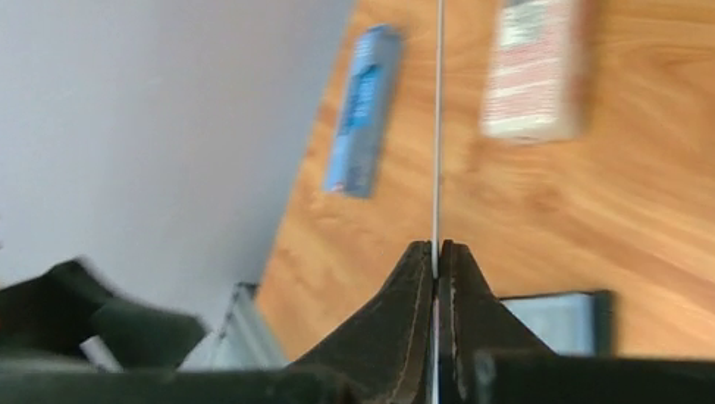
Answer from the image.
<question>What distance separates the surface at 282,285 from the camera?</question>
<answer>about 741 millimeters</answer>
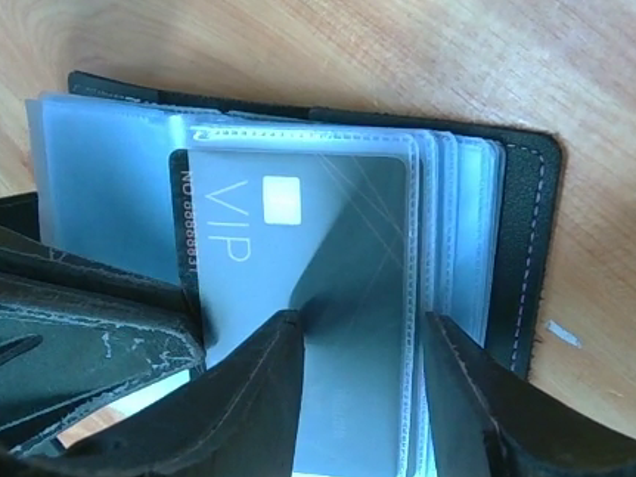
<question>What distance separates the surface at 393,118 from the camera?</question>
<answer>about 150 millimeters</answer>
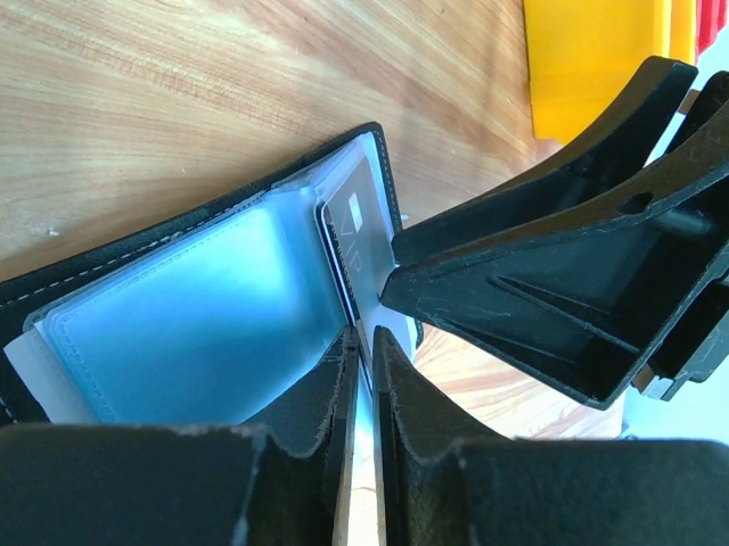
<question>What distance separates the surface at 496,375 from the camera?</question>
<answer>about 314 millimeters</answer>
